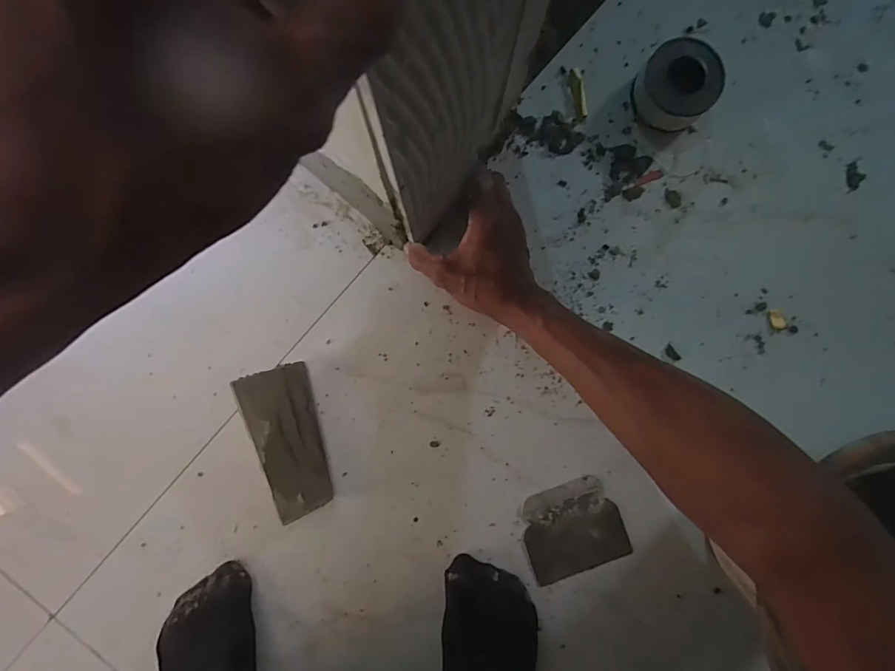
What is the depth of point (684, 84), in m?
0.460
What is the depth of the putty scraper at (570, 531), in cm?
47.9
